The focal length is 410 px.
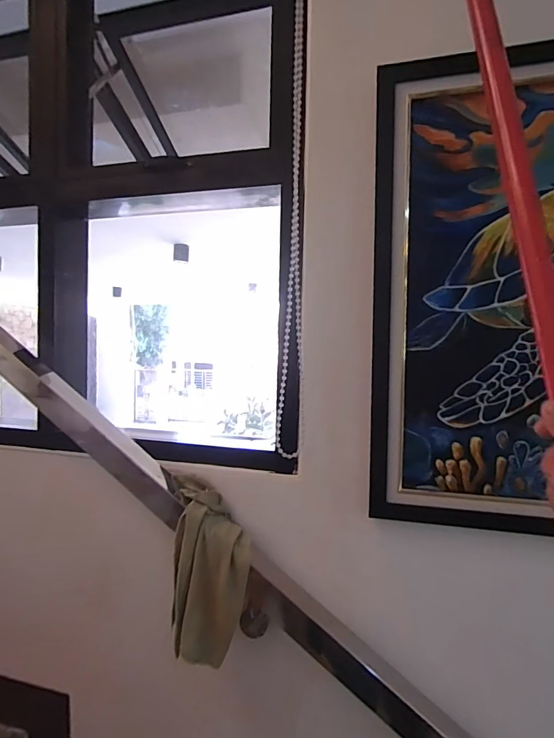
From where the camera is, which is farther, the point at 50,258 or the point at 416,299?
the point at 50,258

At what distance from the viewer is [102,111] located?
105.5cm

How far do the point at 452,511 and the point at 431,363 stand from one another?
9.21 inches

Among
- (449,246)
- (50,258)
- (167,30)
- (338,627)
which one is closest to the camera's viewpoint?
(449,246)

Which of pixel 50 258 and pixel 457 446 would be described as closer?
pixel 457 446

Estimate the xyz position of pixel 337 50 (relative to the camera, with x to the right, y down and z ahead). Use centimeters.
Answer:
(9.7, -51.6, 66.1)

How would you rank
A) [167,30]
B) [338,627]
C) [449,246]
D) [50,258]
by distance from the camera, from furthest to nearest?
[167,30], [50,258], [338,627], [449,246]

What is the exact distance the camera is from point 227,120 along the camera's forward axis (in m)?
1.22

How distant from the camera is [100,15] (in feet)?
2.94

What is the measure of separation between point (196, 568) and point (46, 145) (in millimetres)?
871

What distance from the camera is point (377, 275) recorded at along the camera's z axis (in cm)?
63.9

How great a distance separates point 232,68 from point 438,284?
959 millimetres

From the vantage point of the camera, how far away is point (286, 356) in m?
0.65

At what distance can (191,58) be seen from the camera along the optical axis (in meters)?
1.07

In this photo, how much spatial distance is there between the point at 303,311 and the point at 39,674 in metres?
1.16

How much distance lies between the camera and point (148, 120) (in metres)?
1.10

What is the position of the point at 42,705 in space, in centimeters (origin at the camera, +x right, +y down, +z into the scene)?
(-58.6, 84.2, 102.3)

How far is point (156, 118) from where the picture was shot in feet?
3.61

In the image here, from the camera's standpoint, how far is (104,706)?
3.425 ft

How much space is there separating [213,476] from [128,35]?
102.4 centimetres

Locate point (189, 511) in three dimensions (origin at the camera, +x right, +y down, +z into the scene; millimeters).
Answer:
(-147, 239, 689)

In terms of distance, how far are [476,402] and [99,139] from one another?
1.10 m
